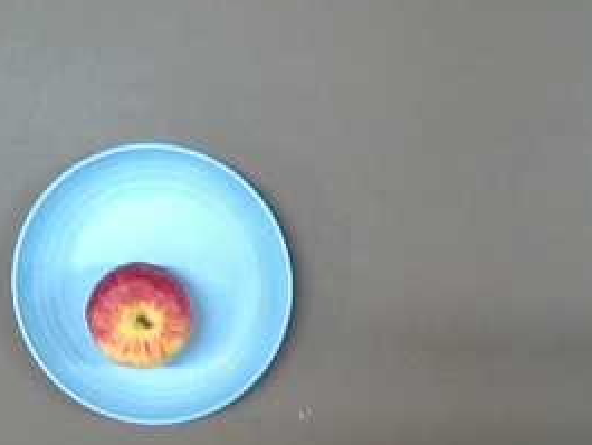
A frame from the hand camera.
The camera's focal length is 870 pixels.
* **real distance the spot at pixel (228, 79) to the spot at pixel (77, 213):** 145 mm
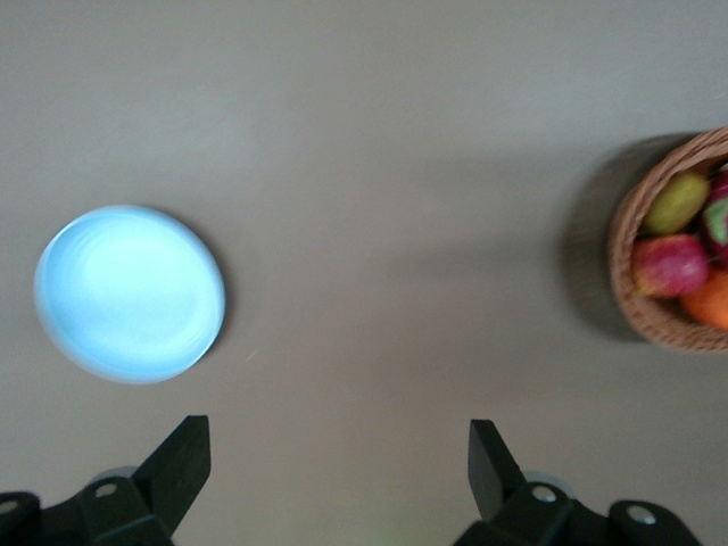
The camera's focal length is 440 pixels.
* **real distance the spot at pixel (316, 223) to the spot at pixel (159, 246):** 177 mm
